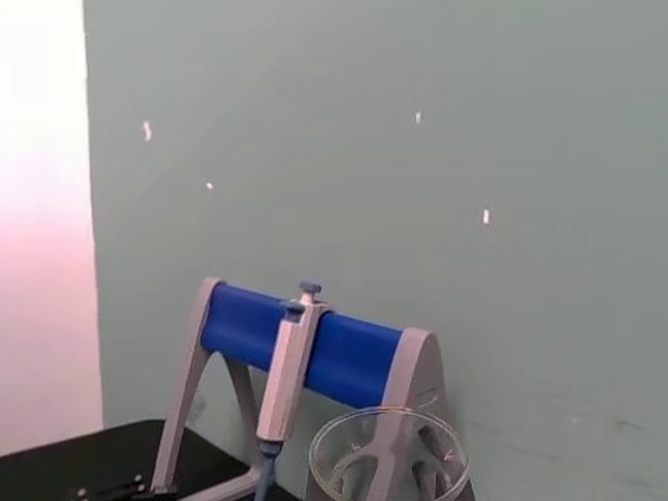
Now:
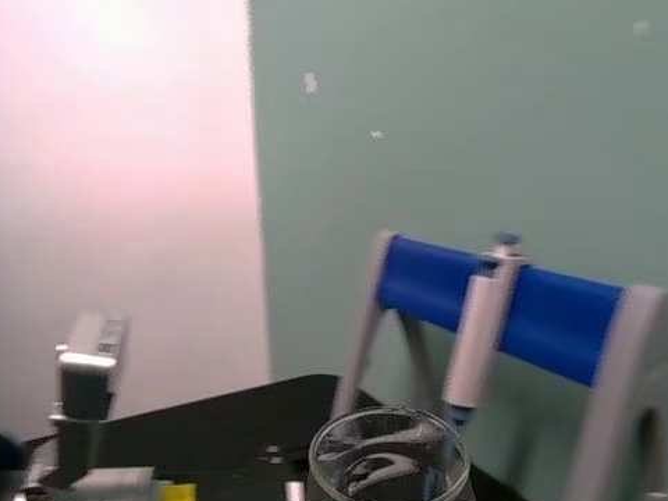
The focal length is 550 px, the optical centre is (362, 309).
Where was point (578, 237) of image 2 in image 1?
[379, 286]
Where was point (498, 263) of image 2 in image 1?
[303, 309]
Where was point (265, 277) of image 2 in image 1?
[98, 321]
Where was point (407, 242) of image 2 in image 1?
[228, 289]
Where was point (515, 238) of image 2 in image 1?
[316, 287]
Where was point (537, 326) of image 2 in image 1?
[337, 364]
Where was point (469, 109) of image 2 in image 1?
[289, 168]
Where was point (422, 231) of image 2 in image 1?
[250, 278]
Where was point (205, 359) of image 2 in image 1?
[27, 409]
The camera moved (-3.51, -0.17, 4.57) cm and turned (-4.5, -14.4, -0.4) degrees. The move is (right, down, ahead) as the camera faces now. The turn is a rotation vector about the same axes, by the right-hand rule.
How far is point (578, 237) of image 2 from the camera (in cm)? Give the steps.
Same point in image 1: (379, 286)
Lens distortion: small
Without the rotation = (379, 286) rotated by (4.5, 14.4, 0.4) degrees = (522, 241)
Parallax in x = 522 - 578 = -56 px
Pixels from centre = 522 - 362 = 160 px
Depth = (focal length × move right - pixels from centre × move ahead) / parallax = (550 × (-3.51) - 160 × 4.57) / (-56) = (-1930.5 - 731.2) / (-56) = -2661.7 / (-56) = 47.5 cm
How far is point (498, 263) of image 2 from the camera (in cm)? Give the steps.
Same point in image 1: (303, 309)
Lens distortion: small
Without the rotation = (303, 309) rotated by (4.5, 14.4, 0.4) degrees = (442, 265)
Parallax in x = 442 - 498 = -56 px
Pixels from centre = 442 - 362 = 80 px
Depth = (focal length × move right - pixels from centre × move ahead) / parallax = (550 × (-3.51) - 80 × 4.57) / (-56) = (-1930.5 - 365.6) / (-56) = -2296.1 / (-56) = 41.0 cm
